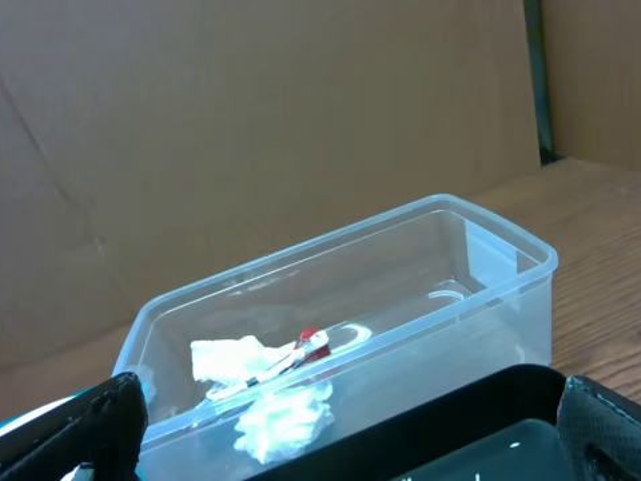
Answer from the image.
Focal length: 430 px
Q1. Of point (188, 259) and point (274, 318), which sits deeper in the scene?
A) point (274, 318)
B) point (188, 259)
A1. B

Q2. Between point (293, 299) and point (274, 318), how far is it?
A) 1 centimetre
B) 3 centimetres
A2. B

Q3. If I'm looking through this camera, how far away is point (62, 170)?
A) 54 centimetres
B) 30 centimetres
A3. A

